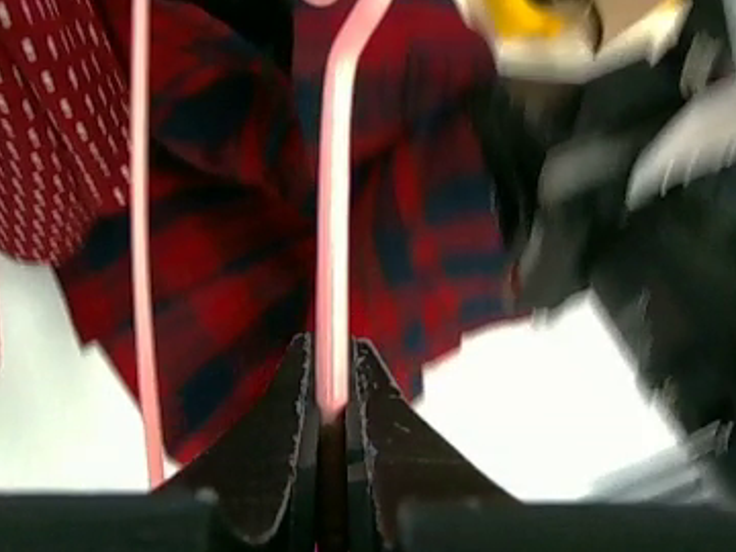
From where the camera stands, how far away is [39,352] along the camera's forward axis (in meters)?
0.528

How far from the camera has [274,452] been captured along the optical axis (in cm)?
9.1

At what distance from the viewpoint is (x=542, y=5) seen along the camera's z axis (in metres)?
0.601

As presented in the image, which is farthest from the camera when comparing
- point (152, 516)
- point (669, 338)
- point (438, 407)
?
point (438, 407)

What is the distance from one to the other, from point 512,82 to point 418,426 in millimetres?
183

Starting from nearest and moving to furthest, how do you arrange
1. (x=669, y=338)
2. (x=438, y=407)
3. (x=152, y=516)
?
(x=152, y=516) → (x=669, y=338) → (x=438, y=407)

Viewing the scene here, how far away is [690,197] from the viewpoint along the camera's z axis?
201 mm

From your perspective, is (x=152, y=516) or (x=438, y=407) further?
(x=438, y=407)

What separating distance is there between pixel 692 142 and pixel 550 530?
16.1cm

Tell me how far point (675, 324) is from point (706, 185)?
1.41 inches

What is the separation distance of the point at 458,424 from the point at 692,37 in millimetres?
441

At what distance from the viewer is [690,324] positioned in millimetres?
202

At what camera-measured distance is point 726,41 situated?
0.504ft

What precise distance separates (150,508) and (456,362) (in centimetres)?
56.3

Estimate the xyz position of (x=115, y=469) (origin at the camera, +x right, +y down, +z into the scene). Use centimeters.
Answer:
(-16.6, 12.7, 52.3)

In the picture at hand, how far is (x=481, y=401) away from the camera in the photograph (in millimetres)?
586

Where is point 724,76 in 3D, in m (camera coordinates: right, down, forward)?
(0.072, -0.040, 0.161)

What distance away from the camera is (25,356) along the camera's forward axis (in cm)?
52.6

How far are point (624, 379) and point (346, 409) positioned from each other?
0.546 metres

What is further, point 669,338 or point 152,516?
point 669,338

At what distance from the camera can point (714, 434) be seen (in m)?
0.205

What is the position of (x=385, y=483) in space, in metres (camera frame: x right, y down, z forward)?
(0.002, 0.021, 0.082)
